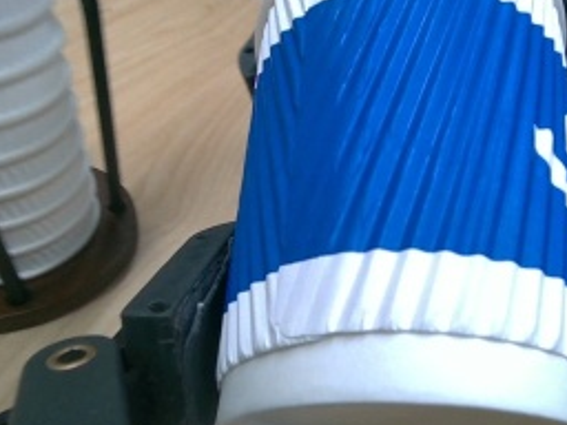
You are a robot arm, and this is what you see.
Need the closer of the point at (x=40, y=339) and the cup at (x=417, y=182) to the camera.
the cup at (x=417, y=182)
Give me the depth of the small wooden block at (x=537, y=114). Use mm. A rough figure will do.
This image doesn't seem to have a small wooden block in it.
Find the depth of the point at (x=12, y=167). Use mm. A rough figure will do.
185 mm
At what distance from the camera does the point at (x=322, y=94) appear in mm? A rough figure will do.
70 mm
